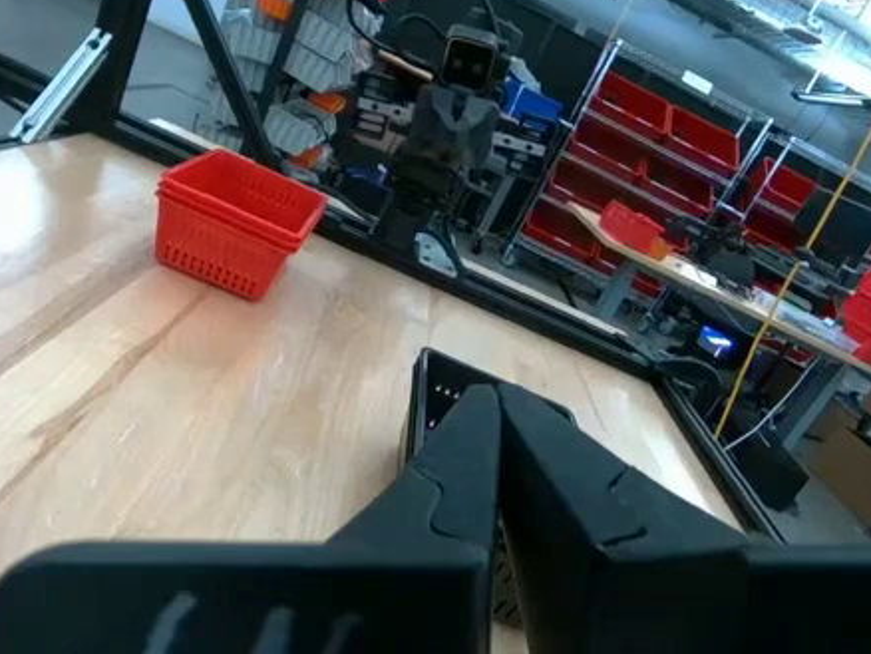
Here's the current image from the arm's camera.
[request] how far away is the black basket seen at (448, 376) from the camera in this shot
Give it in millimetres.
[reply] 418
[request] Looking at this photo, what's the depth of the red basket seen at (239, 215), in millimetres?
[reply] 472
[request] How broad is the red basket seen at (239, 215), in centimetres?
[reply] 10
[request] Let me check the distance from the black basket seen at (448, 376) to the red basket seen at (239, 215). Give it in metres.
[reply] 0.20
